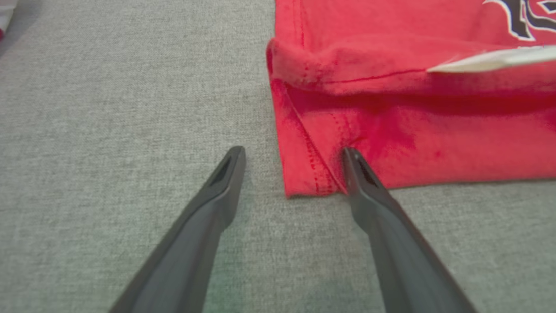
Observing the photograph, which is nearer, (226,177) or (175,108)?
(226,177)

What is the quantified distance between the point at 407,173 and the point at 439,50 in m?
0.052

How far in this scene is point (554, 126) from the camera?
10.4cm

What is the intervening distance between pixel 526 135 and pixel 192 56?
0.562 ft

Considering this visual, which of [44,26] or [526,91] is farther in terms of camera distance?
[44,26]

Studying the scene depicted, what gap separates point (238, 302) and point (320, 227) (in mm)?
39

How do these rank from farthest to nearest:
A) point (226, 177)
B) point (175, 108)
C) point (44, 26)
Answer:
1. point (44, 26)
2. point (175, 108)
3. point (226, 177)

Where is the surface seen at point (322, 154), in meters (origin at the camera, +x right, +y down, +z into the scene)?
(0.019, -0.001, 0.102)

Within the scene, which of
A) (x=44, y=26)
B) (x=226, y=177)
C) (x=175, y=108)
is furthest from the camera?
(x=44, y=26)

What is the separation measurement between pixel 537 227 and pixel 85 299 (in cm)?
17.1

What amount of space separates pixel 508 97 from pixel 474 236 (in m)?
0.064

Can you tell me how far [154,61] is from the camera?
0.451 feet

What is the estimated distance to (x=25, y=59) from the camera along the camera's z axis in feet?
0.484

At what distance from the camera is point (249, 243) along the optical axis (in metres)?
0.094

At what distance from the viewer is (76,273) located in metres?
0.093

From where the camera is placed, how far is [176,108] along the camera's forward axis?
0.122m

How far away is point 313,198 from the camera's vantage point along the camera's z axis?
0.100 metres

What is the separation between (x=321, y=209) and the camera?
97 mm

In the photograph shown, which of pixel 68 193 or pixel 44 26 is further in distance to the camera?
pixel 44 26

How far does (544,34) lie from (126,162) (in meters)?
0.241

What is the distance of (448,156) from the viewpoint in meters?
0.101

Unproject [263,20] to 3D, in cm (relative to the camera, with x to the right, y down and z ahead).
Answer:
(-0.9, -8.5, 14.9)

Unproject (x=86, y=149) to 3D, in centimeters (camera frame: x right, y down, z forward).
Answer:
(-8.9, -0.3, 11.4)
